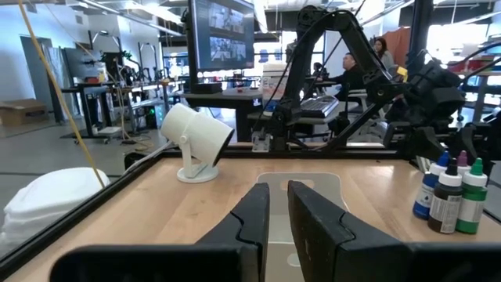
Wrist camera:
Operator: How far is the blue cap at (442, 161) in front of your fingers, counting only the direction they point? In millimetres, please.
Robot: 281 millimetres
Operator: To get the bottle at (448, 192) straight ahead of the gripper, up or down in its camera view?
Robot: Down
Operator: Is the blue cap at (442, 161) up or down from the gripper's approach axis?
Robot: Down
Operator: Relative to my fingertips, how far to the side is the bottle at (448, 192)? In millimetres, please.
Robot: 290 millimetres to the right
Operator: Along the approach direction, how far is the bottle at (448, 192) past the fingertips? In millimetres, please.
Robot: 243 millimetres
